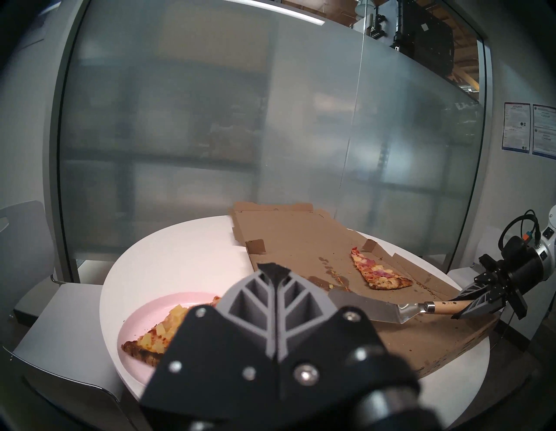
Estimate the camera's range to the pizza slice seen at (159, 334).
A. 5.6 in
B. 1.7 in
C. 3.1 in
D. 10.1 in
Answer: D. 10.1 in
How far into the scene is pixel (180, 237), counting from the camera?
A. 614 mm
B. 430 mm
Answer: A. 614 mm
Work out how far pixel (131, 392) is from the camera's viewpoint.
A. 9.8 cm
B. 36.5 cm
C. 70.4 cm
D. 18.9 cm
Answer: D. 18.9 cm
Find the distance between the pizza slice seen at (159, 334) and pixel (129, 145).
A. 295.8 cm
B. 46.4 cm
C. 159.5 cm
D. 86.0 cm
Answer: D. 86.0 cm
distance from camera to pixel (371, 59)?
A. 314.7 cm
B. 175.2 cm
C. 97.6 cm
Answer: C. 97.6 cm
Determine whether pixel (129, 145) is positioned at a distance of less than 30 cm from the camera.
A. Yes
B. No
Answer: B. No
